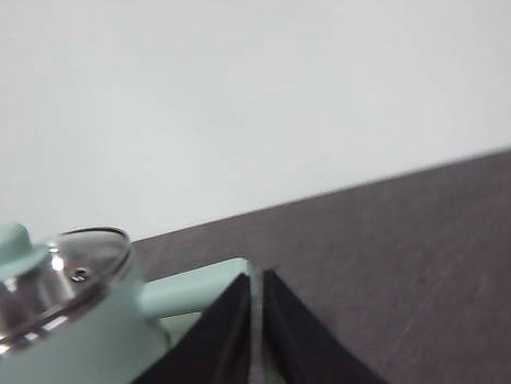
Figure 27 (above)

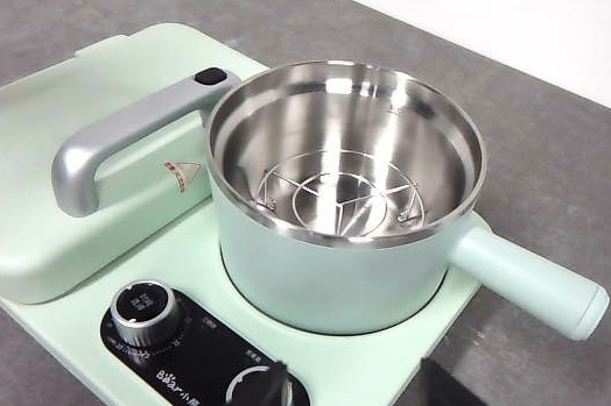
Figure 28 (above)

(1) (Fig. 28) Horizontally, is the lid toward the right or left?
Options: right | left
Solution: left
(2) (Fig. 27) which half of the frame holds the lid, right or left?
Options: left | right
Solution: left
